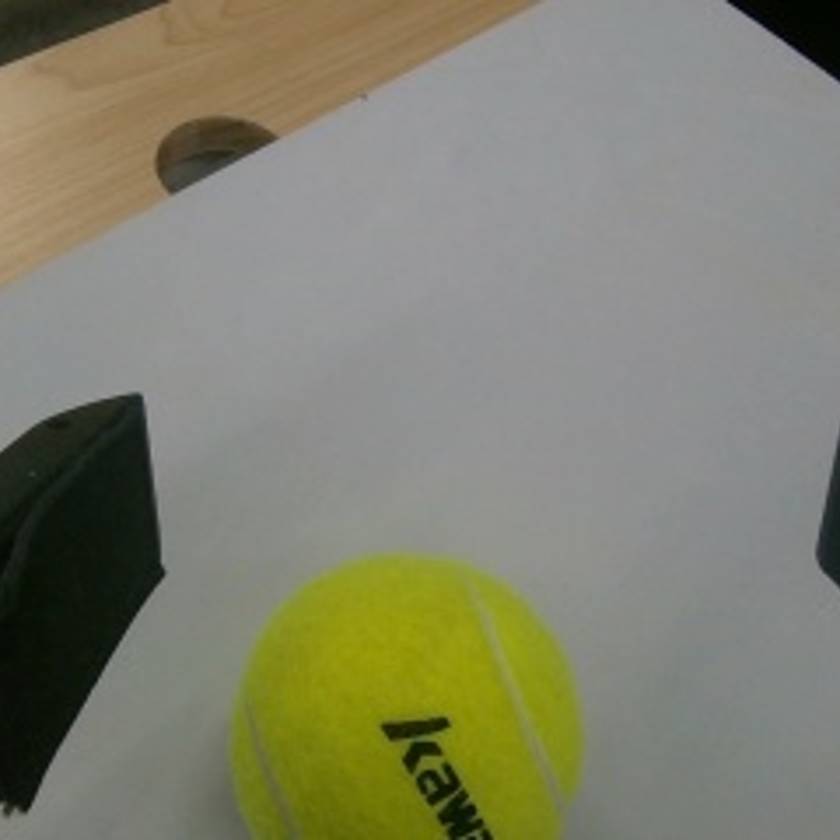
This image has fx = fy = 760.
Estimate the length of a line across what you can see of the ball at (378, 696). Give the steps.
Actual size ≈ 6.0 cm
Edges: (239, 696), (575, 696)
Size in the image = 575 - 239 = 336 px
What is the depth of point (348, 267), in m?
0.241
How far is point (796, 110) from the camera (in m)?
0.328
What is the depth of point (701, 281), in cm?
26.8
